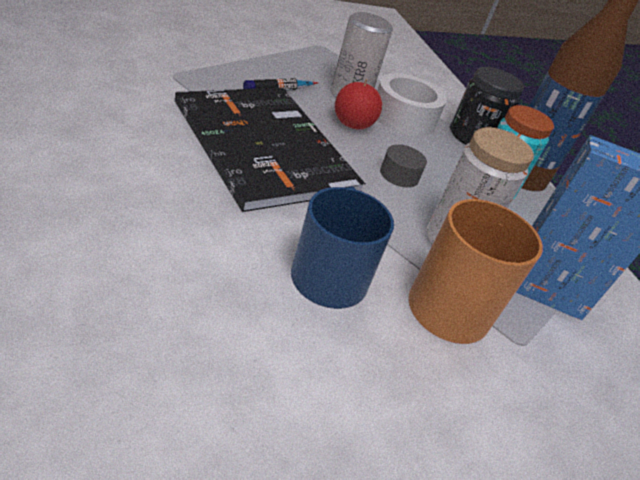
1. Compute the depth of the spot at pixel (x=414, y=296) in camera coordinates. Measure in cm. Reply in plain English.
53.2 centimetres or so.
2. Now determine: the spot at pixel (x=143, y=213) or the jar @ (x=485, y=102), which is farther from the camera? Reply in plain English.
The jar @ (x=485, y=102), it's more distant.
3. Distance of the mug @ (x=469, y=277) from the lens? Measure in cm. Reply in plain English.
I'd say 46.7 centimetres.
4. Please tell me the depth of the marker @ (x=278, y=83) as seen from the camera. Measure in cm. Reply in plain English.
The camera is 80.2 centimetres from the marker @ (x=278, y=83).
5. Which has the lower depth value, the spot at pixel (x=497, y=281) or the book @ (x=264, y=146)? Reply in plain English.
The spot at pixel (x=497, y=281) is in front.
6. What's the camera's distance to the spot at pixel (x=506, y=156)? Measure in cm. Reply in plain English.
Somewhere near 52.7 centimetres.
